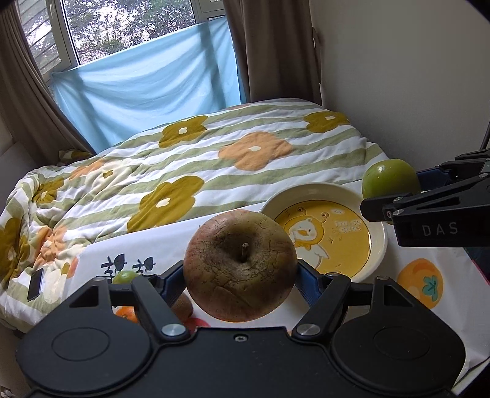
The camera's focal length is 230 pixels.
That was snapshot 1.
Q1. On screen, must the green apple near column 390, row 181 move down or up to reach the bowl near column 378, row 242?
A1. down

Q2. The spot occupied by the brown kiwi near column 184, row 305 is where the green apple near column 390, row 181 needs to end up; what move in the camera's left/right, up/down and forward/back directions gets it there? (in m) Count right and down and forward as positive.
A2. (-0.187, 0.143, 0.127)

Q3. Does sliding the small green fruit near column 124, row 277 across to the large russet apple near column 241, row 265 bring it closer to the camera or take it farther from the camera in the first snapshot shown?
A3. closer

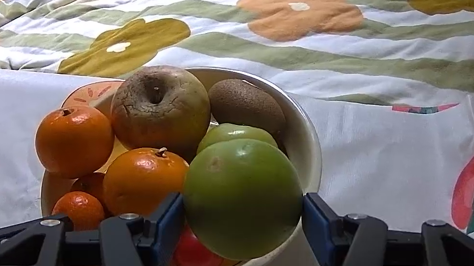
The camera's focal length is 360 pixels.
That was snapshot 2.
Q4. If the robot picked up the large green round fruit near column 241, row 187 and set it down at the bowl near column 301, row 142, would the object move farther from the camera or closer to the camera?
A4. farther

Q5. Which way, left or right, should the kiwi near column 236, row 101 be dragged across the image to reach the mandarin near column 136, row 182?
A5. left

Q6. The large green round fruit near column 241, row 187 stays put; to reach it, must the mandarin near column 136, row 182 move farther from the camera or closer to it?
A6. closer

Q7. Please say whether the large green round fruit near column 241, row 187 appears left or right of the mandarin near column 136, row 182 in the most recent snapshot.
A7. right

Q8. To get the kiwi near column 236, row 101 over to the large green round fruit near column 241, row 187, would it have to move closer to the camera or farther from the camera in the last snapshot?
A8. closer

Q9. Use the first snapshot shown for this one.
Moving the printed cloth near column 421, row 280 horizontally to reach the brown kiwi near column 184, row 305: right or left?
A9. left

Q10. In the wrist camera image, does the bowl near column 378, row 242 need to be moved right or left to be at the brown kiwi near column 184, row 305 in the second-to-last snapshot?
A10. left

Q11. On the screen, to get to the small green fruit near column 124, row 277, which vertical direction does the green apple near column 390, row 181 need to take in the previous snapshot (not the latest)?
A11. down

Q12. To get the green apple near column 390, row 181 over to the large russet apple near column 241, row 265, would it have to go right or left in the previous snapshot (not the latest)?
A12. left

